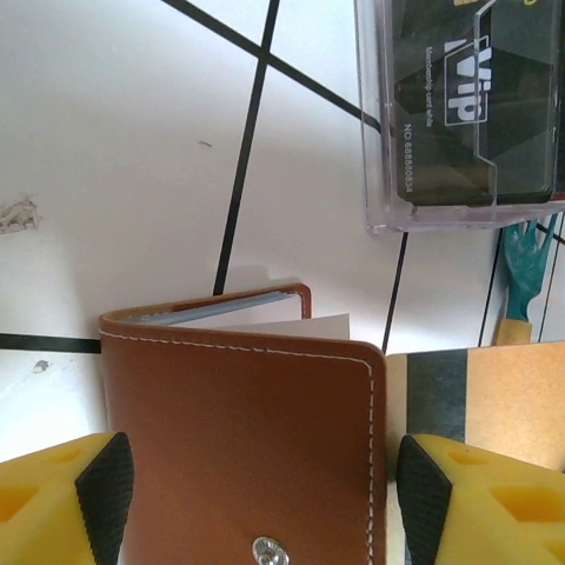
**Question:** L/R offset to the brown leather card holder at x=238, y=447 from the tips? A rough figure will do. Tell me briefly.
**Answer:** Something like 6 mm left.

